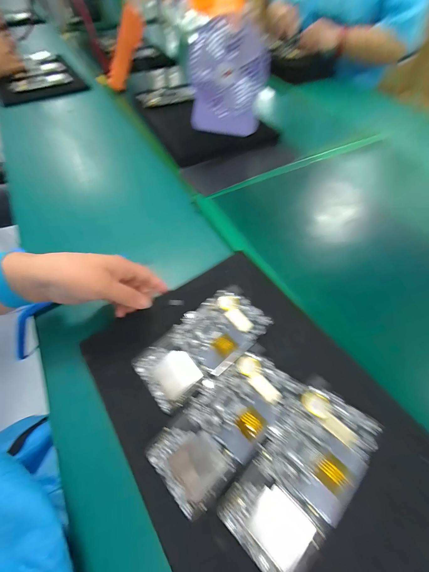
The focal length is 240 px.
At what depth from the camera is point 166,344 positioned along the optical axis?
280 millimetres

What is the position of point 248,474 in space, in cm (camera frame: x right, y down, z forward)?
(3.2, 17.4, 21.9)

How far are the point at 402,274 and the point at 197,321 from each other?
67.2cm

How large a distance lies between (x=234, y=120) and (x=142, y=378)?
1.629 ft

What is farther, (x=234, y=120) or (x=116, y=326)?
(x=234, y=120)

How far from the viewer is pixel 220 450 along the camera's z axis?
0.23 metres

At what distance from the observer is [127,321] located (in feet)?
0.99

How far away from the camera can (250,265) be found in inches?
12.51

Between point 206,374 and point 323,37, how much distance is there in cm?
90.3

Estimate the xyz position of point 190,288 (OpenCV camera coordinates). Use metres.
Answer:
(-0.032, 0.004, 0.317)

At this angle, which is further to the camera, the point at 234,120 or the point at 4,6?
the point at 4,6

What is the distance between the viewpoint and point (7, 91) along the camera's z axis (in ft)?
2.02

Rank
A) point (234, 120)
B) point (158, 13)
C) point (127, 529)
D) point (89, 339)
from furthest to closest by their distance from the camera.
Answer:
point (158, 13)
point (234, 120)
point (89, 339)
point (127, 529)

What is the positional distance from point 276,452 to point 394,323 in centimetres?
64.6

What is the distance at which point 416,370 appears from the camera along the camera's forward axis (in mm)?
639

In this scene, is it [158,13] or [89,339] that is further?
[158,13]

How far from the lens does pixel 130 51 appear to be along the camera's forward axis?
0.64m

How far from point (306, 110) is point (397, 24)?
0.26 metres

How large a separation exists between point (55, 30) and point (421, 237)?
1.34m

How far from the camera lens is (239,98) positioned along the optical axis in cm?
46.7

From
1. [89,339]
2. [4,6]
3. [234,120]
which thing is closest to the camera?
[89,339]

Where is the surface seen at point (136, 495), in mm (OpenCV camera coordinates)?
(-72, 195, 221)

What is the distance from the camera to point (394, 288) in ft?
2.23
